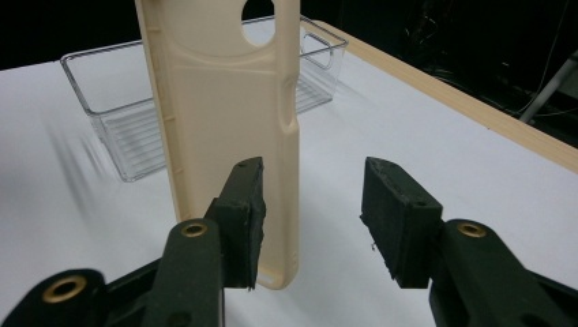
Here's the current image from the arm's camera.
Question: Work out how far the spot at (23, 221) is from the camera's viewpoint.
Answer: 218 millimeters, roughly.

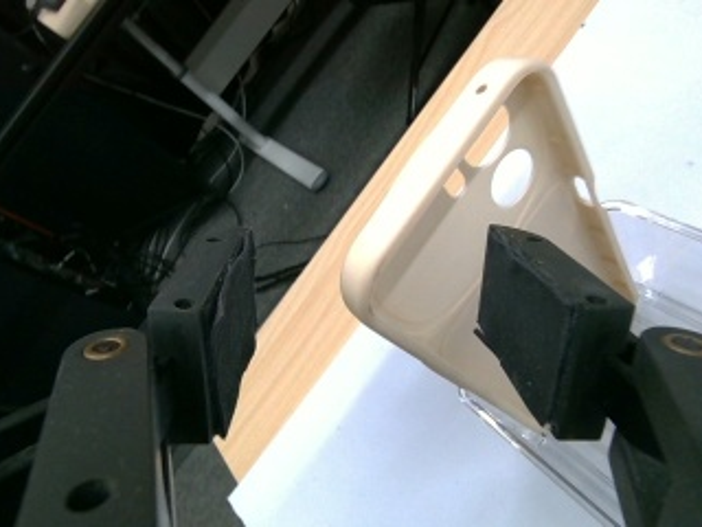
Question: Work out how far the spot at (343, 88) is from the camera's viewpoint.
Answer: 1530 millimeters, roughly.

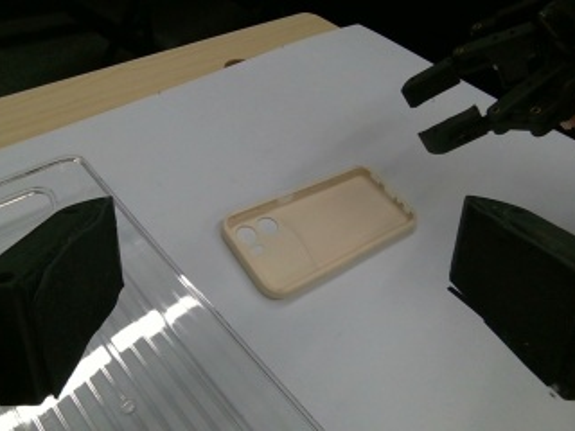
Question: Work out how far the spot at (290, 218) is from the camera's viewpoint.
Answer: 337 millimeters, roughly.

